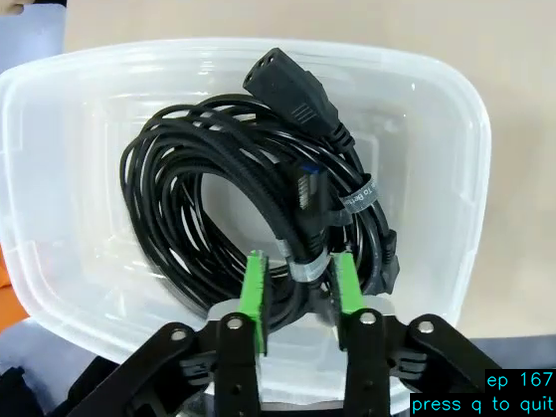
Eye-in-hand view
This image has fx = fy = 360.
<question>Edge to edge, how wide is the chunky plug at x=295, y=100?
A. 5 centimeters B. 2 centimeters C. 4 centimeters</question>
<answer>B.</answer>
